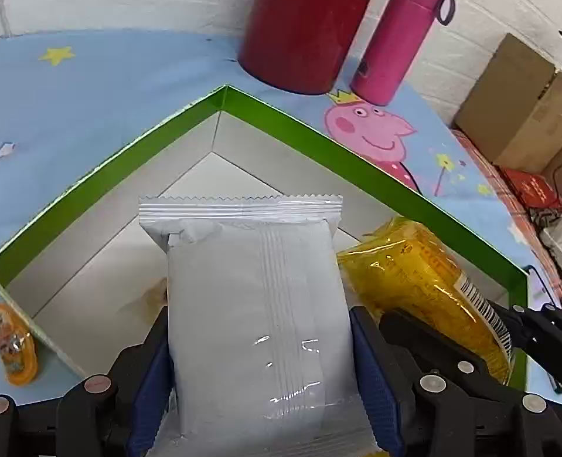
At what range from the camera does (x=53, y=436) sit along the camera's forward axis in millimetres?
60

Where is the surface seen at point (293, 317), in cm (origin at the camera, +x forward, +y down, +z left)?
(10.6, 2.7, -0.4)

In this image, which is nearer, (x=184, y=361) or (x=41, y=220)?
(x=184, y=361)

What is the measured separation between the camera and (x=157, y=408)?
0.273ft

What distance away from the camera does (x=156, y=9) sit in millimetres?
393

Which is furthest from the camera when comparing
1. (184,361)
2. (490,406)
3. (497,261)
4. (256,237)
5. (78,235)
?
(497,261)

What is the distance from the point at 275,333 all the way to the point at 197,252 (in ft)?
0.116

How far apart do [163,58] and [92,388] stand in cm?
39.7

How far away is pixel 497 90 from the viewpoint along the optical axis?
0.598m

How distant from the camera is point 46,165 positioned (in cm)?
23.8

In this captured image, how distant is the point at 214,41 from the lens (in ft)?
1.441

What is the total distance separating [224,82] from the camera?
38.2 centimetres

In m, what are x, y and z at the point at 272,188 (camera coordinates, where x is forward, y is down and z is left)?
(0.291, -0.033, 0.007)

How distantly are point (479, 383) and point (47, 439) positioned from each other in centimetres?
11.3

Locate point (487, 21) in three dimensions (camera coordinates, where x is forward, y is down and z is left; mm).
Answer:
(519, -384, -397)

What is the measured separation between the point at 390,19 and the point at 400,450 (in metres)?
0.449

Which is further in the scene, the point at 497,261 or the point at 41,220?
the point at 497,261

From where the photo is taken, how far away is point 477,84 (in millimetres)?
640

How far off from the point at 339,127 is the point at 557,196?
66.4 cm

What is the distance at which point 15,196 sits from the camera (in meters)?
0.213

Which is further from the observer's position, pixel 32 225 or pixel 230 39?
pixel 230 39

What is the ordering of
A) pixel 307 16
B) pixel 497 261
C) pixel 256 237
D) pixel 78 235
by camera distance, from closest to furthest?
pixel 256 237
pixel 78 235
pixel 497 261
pixel 307 16

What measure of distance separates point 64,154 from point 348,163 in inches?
8.76
